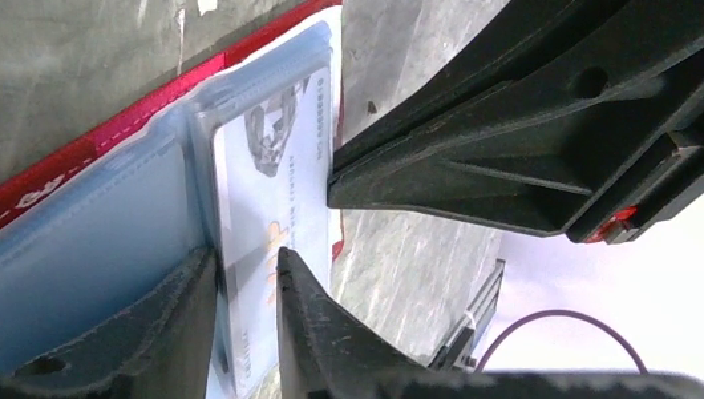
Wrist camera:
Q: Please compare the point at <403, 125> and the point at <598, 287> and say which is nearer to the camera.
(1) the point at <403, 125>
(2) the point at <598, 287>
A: 1
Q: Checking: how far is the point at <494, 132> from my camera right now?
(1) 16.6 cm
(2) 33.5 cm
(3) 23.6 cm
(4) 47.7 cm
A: 1
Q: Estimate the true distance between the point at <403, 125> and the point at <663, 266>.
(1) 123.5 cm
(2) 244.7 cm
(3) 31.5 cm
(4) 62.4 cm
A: 4
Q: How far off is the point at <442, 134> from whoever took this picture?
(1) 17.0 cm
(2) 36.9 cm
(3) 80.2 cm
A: 1
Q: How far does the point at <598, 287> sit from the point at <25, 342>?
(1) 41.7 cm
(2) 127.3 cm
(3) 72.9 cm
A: 3
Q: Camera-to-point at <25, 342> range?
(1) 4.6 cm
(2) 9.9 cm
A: 2
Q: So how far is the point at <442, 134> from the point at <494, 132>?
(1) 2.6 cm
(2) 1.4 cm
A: 2
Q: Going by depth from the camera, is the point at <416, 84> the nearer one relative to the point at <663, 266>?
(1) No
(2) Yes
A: 2
